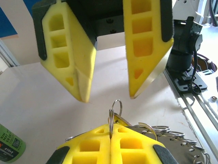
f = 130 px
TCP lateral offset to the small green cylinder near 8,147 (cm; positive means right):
-20.9
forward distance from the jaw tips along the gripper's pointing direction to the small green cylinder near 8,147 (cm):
11.6
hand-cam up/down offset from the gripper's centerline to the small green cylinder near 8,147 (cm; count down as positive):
16.6
